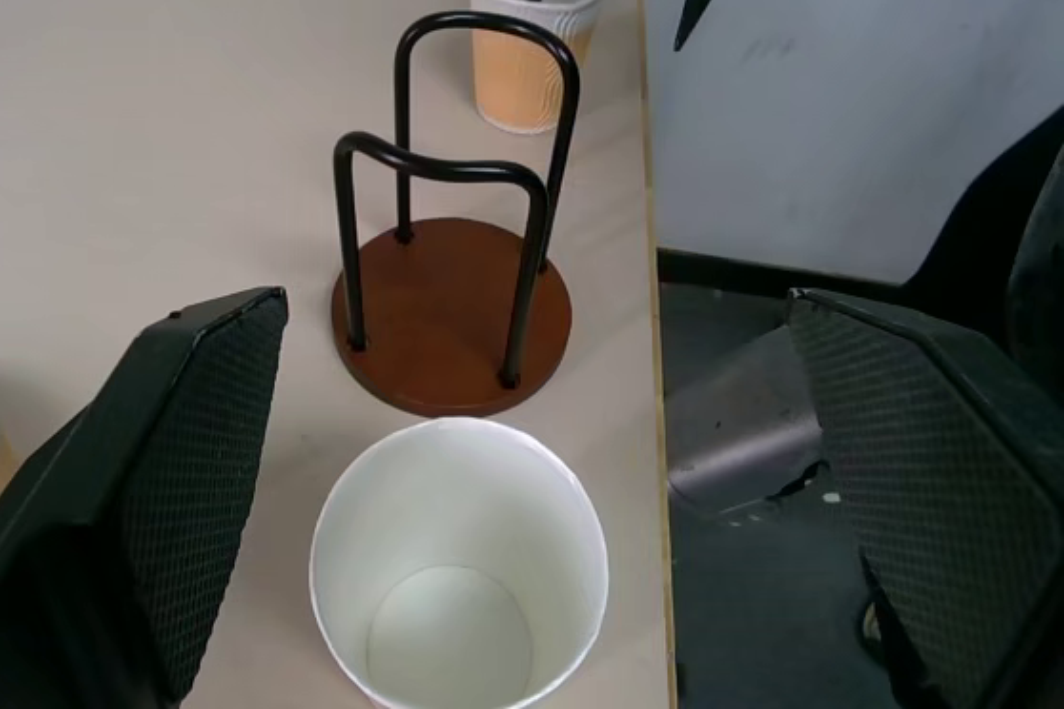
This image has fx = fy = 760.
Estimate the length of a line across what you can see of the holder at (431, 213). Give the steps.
Actual size ≈ 7.2 cm
Edges: (338, 210), (553, 217)
Apparent size = √((553 − 338)² + (217 − 210)²) = 215 px
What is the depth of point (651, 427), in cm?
30.4
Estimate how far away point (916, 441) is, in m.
0.076
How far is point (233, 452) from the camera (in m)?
0.083
